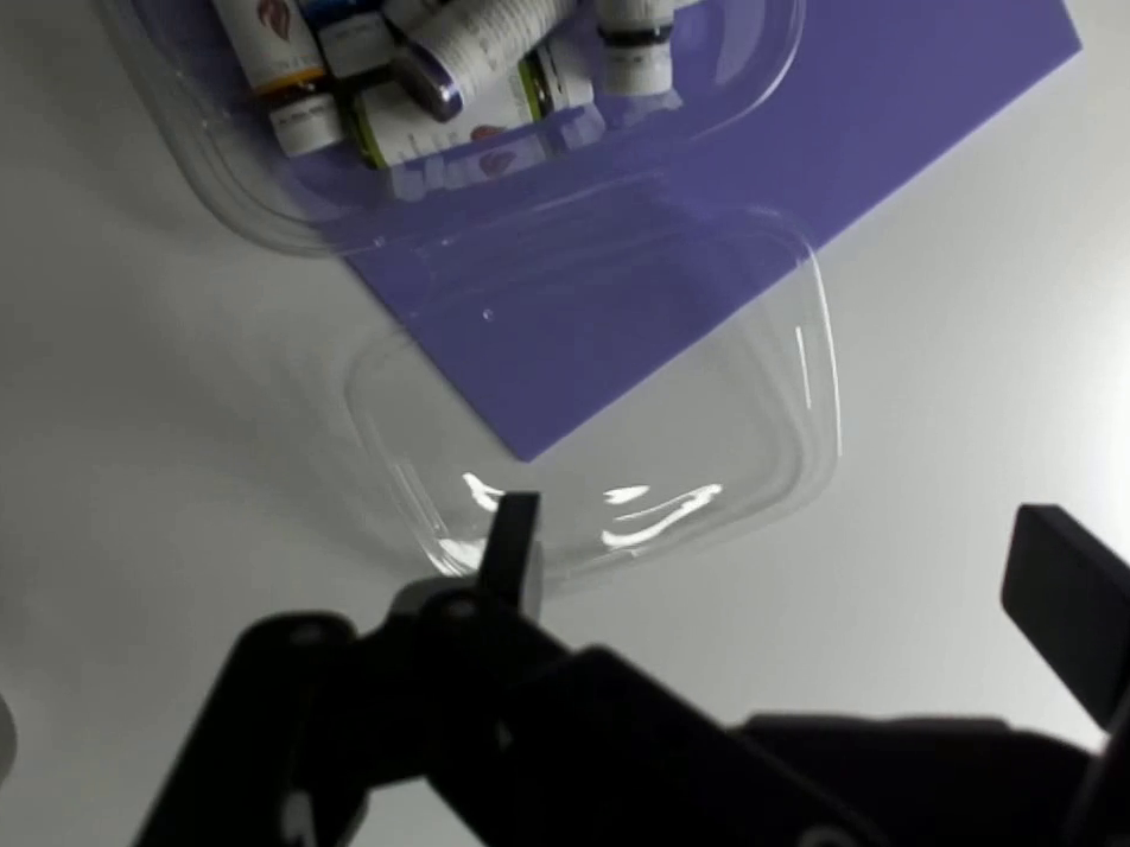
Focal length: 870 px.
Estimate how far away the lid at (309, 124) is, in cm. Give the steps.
True size ≈ 2.1 cm
Edge pixels: (276, 135), (340, 114)
Apparent size = √((340 - 276)² + (135 - 114)²) = 67 px
Depth = focal length · true size / apparent size = 870 · 2.1 / 67 = 27.3 cm
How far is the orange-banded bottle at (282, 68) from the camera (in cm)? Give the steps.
True size ≈ 2.4 cm
Edge pixels: (250, 83), (320, 51)
Apparent size = √((320 - 250)² + (83 - 51)²) = 77 px
Depth = focal length · true size / apparent size = 870 · 2.4 / 77 = 27.1 cm
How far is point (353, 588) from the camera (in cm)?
36.0
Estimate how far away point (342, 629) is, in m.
0.111
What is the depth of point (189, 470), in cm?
33.2
